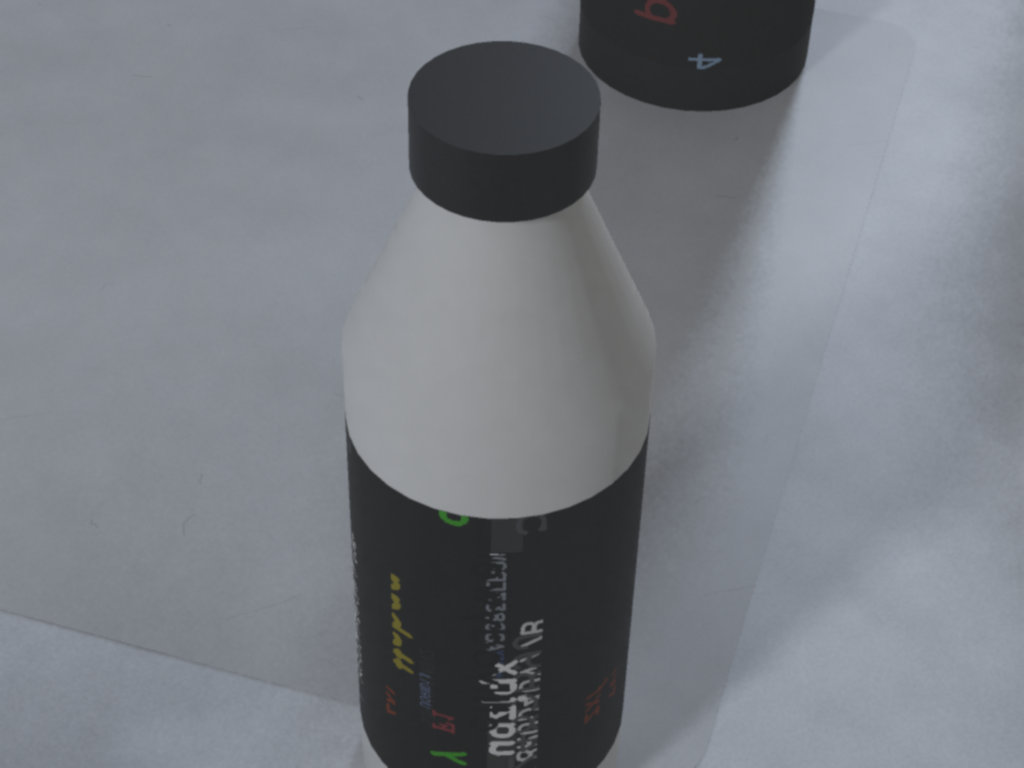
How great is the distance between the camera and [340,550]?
47.0cm

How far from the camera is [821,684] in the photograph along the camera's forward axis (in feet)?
1.460

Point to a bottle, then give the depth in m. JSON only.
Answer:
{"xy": [497, 431], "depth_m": 0.331}

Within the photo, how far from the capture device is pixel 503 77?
12.61 inches

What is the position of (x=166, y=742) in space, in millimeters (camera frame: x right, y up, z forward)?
(-73, -76, 431)

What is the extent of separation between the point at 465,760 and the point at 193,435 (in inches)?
5.45

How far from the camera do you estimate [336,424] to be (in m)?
0.500

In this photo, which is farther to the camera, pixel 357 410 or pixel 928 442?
pixel 928 442

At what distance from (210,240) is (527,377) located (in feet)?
0.785

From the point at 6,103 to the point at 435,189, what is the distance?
1.022ft

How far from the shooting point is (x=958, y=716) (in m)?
0.440

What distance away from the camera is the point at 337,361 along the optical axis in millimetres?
516

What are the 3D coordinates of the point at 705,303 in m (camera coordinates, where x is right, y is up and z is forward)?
(0.051, 0.021, 0.535)

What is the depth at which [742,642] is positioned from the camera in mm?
453

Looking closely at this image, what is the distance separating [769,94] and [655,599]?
197 mm

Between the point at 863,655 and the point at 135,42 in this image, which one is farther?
the point at 135,42

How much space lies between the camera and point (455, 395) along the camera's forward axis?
33.0cm
